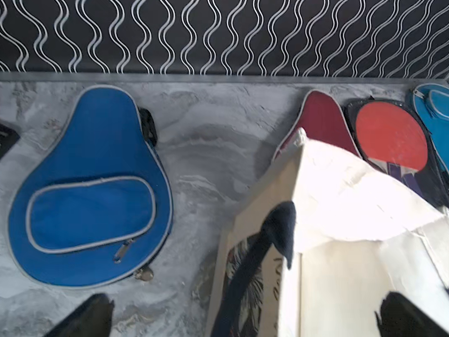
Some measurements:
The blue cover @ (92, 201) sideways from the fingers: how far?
Left by 20.2cm

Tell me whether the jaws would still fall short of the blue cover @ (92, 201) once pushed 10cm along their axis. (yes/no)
Yes

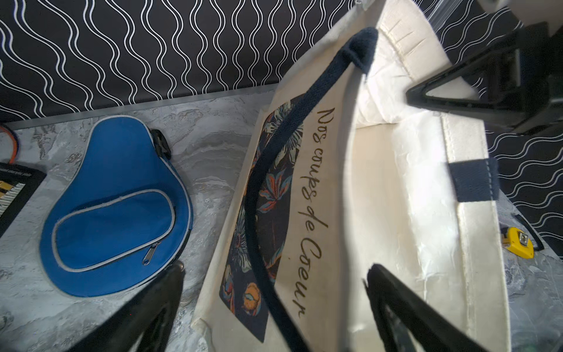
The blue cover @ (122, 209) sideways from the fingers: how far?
Left by 23.5cm

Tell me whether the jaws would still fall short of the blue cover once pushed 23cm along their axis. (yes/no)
No

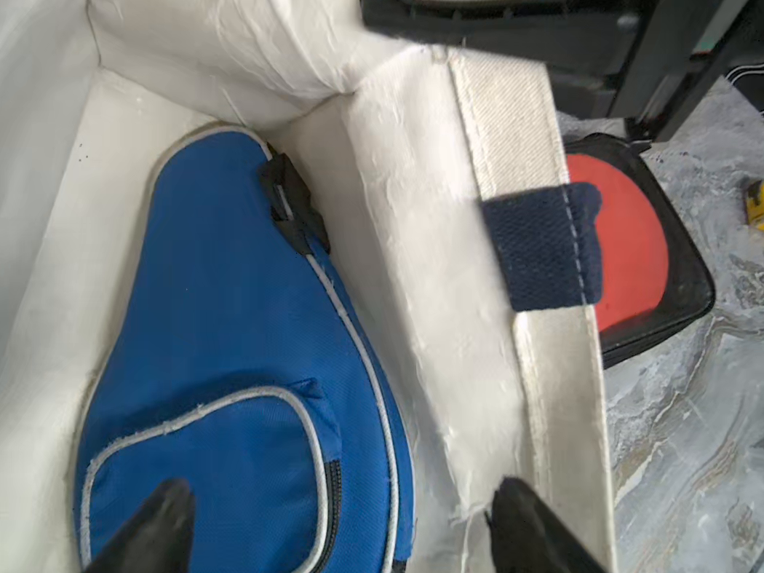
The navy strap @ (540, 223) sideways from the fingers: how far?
Right by 6.3cm

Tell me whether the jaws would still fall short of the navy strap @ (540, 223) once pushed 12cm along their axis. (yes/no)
No

